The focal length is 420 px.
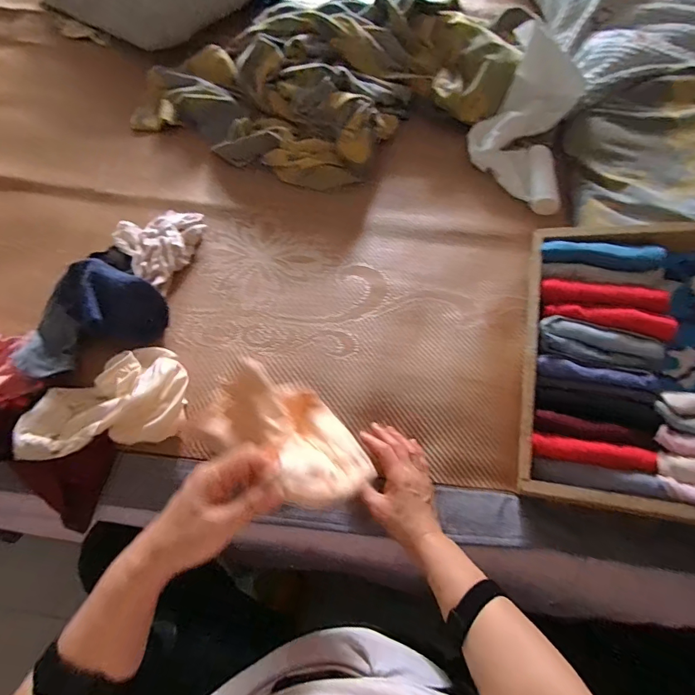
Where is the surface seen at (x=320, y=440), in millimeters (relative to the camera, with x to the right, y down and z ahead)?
(-32, 111, 507)

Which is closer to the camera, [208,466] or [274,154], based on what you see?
[208,466]

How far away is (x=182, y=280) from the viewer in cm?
67.9

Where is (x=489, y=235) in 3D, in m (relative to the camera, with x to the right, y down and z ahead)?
(0.251, -0.198, 0.755)

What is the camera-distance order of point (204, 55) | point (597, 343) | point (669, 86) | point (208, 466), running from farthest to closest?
point (204, 55) → point (669, 86) → point (597, 343) → point (208, 466)

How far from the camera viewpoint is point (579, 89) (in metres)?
0.793

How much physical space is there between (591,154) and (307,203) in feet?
1.695

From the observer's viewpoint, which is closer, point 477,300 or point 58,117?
point 477,300

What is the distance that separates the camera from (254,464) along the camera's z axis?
14.21 inches

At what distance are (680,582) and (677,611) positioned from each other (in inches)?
1.43

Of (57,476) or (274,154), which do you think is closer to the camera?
(57,476)

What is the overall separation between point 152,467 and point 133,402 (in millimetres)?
103

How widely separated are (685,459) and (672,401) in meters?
0.066

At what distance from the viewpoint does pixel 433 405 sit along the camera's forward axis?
23.58 inches

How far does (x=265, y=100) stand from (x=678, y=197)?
727 millimetres

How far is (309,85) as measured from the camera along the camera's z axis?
0.760 m

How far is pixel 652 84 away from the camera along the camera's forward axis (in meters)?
0.759

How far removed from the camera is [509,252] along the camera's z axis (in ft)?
2.383

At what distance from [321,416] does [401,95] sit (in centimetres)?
64.2

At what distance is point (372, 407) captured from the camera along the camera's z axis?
591 mm

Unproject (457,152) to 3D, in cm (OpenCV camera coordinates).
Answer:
(20.6, -36.4, 79.9)

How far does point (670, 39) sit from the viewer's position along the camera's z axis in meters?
0.805

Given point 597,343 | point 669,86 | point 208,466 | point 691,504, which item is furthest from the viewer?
point 669,86
